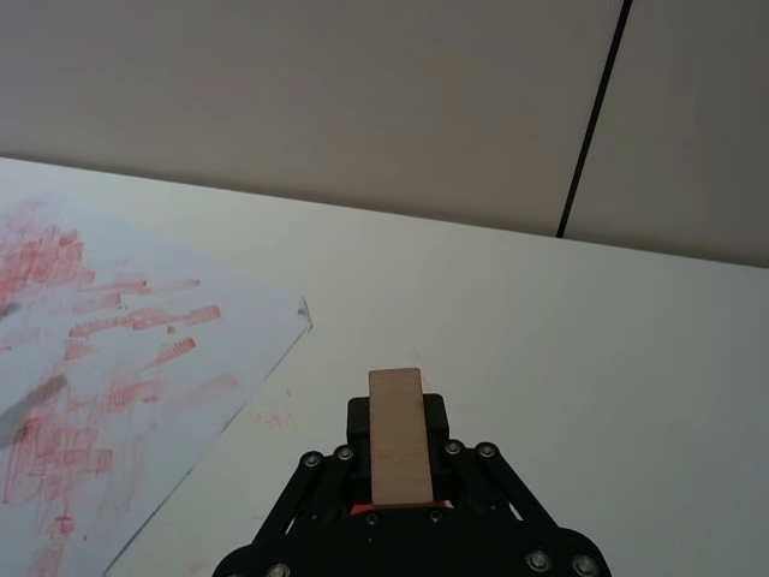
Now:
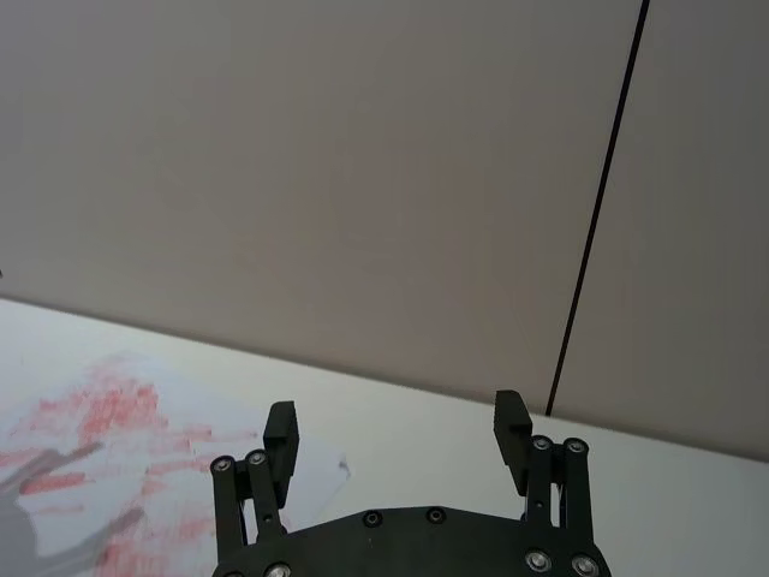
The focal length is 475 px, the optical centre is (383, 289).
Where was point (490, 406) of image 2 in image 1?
[490, 231]
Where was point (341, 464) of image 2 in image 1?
[301, 311]
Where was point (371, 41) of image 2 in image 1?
out of view
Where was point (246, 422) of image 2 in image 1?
[190, 267]
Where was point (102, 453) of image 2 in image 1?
[19, 316]
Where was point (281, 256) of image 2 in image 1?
[199, 45]
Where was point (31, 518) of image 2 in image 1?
out of view
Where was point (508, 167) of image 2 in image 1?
out of view
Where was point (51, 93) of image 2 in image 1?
out of view
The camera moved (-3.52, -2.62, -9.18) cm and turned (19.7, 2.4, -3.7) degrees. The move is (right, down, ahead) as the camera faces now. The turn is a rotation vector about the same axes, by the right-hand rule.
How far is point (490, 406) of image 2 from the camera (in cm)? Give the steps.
Same point in image 1: (490, 231)
Lens distortion: small
With the camera's turn undone = (490, 231) rotated by (-19.7, -2.4, 3.7) degrees = (469, 403)
Parallax in x = 469 - 490 = -21 px
Pixels from centre = 469 - 383 = 86 px
Depth = (focal length * move right - pixels from centre * move ahead) / parallax = (475 * (-3.52) - 86 * (-9.18)) / (-21) = (-1672 - (-789.48)) / (-21) = -882.52 / (-21) = 42.0 cm
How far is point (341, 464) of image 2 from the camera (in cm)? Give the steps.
Same point in image 1: (301, 311)
Lens distortion: small
With the camera's turn undone = (301, 311) rotated by (-19.7, -2.4, 3.7) degrees = (266, 478)
Parallax in x = 266 - 341 = -75 px
Pixels from centre = 266 - 383 = -117 px
Depth = (focal length * move right - pixels from centre * move ahead) / parallax = (475 * (-3.52) - (-117) * (-9.18)) / (-75) = (-1672 - 1074.06) / (-75) = -2746.06 / (-75) = 36.6 cm
